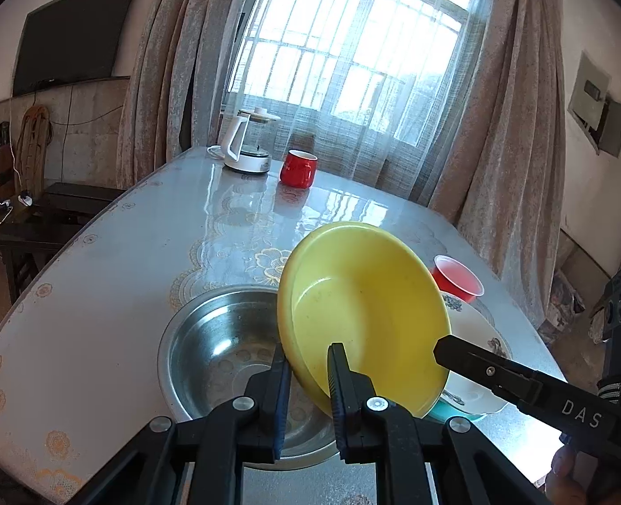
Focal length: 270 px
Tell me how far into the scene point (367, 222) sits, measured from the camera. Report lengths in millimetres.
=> around 662 millimetres
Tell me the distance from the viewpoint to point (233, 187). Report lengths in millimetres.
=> around 599 millimetres
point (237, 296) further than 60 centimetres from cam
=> nope
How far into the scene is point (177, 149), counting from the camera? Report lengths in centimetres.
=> around 95.6 centimetres
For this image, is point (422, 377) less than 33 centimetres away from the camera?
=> yep
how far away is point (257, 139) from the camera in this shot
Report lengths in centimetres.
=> around 101.2 centimetres
